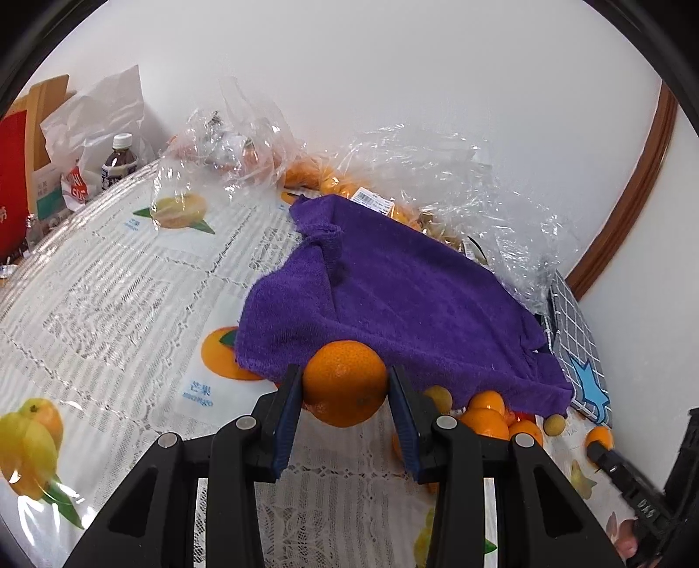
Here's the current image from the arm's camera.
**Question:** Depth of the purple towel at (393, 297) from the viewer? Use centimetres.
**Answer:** 25.7 cm

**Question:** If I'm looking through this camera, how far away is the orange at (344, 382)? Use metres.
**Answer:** 0.106 m

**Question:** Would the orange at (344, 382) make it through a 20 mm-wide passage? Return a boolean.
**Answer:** False

